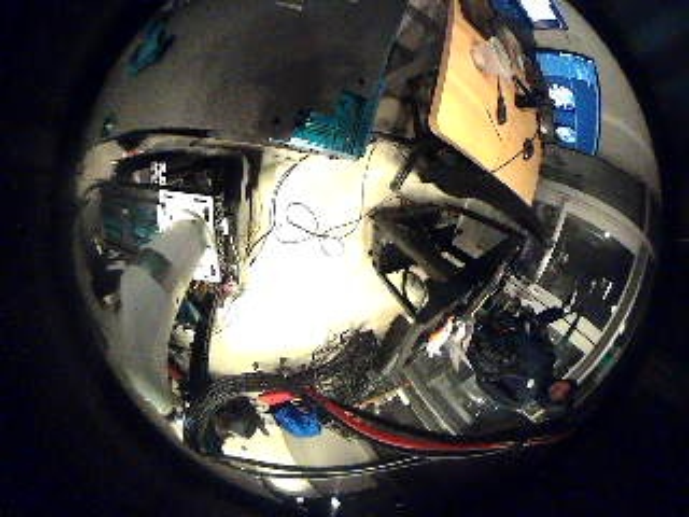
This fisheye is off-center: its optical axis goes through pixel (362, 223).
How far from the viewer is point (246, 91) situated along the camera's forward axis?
5.25 inches

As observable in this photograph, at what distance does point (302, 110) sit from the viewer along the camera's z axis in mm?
178

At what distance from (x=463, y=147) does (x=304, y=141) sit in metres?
0.353

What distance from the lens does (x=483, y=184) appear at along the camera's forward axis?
47.6 centimetres

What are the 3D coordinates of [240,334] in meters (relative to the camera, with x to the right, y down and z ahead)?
(-1.266, 1.168, 1.103)

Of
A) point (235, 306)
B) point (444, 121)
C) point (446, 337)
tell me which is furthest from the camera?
point (235, 306)

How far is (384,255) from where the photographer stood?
1091 millimetres

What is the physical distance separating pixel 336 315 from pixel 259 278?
895 millimetres

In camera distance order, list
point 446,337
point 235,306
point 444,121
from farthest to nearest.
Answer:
point 235,306 → point 446,337 → point 444,121

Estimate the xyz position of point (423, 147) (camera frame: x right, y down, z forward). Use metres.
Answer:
(0.261, -0.326, 0.685)

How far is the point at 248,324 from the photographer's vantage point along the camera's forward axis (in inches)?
43.98

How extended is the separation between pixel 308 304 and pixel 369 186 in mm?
1176

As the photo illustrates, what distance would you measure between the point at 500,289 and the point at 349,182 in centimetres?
128.4

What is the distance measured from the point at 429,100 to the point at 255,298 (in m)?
2.109

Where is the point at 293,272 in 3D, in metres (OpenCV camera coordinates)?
(-0.566, 0.422, 1.158)

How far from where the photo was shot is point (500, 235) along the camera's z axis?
1369mm

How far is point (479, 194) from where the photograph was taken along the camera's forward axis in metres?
0.533

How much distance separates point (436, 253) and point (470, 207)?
1509 millimetres

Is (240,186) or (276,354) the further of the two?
(276,354)

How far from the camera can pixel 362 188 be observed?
1145 millimetres

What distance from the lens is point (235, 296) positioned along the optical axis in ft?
2.254

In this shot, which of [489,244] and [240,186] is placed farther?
[489,244]
